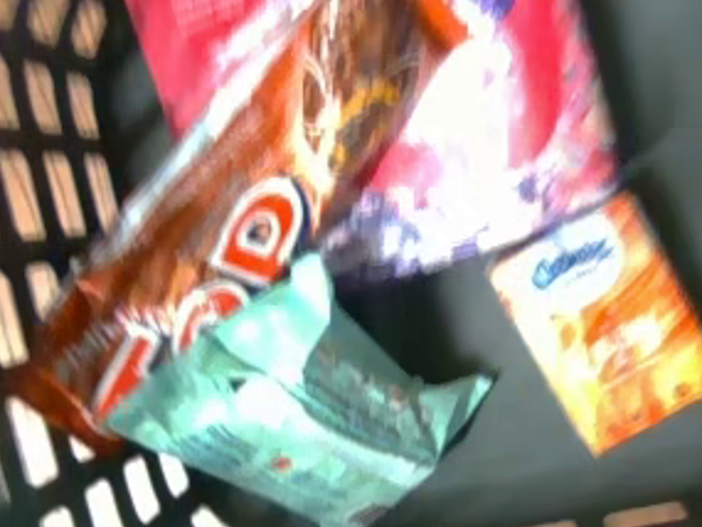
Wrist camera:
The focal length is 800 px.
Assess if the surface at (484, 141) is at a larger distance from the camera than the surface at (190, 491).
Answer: Nope
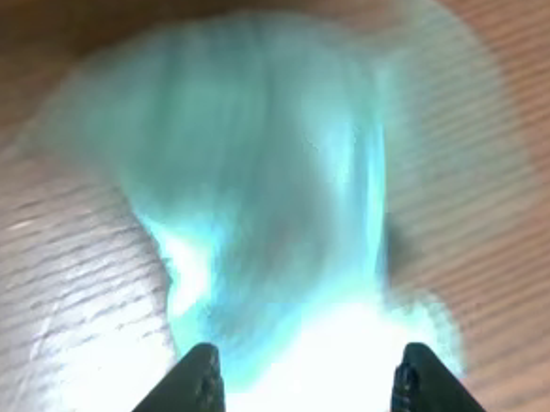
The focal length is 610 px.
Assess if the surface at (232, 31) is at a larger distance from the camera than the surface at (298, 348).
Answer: Nope
